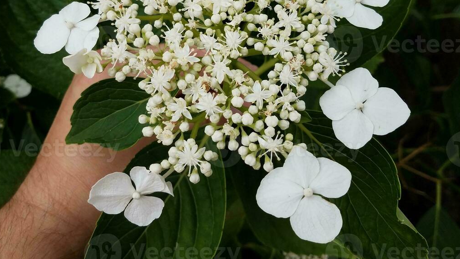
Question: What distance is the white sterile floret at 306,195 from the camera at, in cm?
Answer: That's 23.4 centimetres.

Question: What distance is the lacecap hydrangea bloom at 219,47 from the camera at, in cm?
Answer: That's 24.3 centimetres.

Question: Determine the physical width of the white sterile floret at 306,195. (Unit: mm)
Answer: Probably around 35 millimetres.

